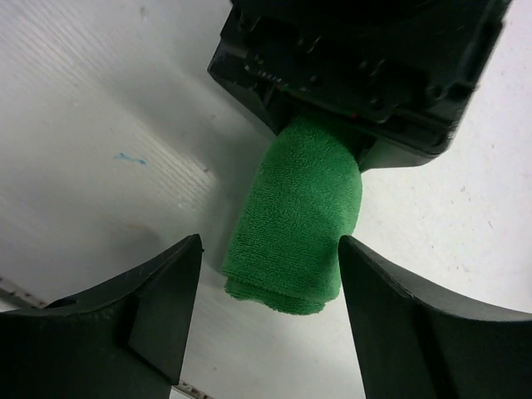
Question: Is the tool tip left of the green towel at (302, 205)? Answer yes or no.
Answer: yes

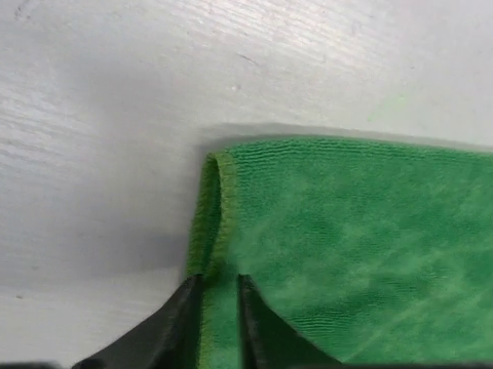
Question: Is the tool tip left of the cloth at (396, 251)? Answer yes or no.
Answer: yes

